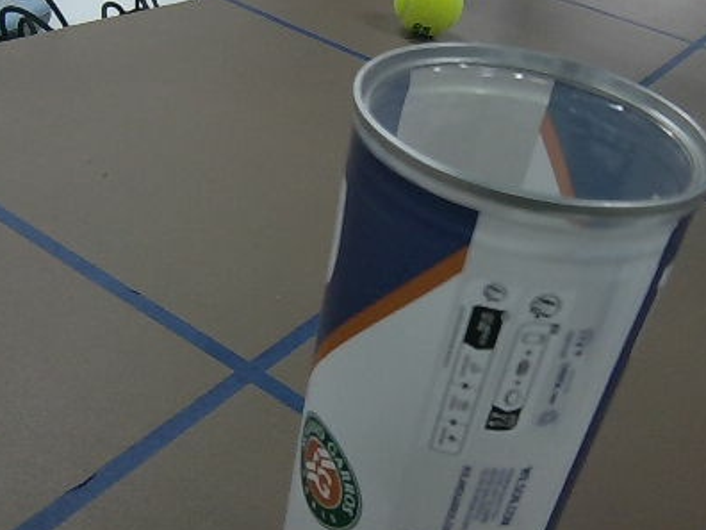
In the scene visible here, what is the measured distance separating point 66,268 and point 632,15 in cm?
83.0

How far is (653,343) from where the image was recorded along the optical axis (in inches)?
18.60

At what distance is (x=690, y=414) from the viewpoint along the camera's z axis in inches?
16.79

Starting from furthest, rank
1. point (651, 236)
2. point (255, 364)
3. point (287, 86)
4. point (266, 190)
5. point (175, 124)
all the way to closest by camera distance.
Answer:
point (287, 86) > point (175, 124) > point (266, 190) > point (255, 364) > point (651, 236)

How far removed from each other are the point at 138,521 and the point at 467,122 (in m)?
0.213

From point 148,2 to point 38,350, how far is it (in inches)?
23.03

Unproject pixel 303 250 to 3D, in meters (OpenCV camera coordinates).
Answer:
(-0.029, -0.009, 0.491)

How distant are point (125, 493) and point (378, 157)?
0.230 meters

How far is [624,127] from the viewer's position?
0.192 metres

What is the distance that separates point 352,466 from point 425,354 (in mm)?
41

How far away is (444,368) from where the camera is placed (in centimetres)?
16.7

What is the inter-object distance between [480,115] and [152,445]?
22.4 cm

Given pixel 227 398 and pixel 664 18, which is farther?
pixel 664 18

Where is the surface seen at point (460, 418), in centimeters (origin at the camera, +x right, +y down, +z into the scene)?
(2.2, 3.2, 17.3)

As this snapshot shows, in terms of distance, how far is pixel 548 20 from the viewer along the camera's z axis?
951 millimetres

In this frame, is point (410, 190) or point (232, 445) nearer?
point (410, 190)

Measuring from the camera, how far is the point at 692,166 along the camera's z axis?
0.170m

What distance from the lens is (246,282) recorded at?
0.458m

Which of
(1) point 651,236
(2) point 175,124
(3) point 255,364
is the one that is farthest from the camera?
(2) point 175,124

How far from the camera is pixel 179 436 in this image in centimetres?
36.2

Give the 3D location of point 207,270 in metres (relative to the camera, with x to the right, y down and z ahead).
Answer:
(-0.081, 0.003, 0.462)

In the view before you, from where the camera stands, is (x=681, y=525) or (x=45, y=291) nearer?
(x=681, y=525)

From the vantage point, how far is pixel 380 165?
15.6 centimetres
